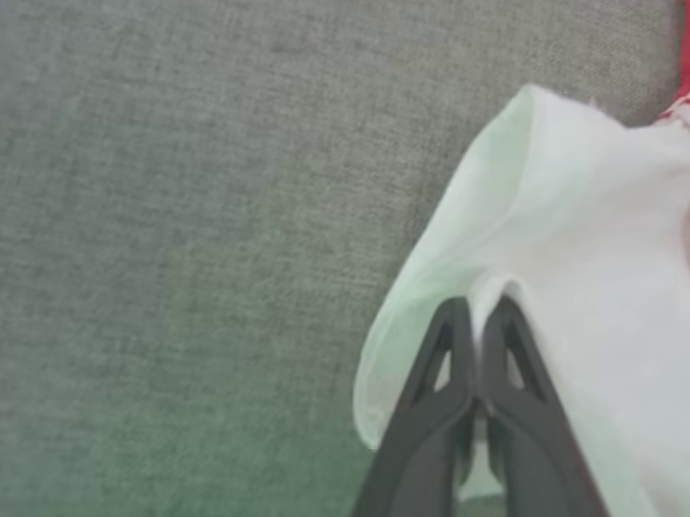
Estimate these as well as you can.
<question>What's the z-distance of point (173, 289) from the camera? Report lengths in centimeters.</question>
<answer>11.6cm</answer>
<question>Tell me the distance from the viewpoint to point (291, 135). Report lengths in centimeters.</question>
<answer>12.2cm</answer>
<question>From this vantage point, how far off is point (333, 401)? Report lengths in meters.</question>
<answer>0.113m</answer>
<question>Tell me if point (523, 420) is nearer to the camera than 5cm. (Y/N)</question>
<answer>N</answer>
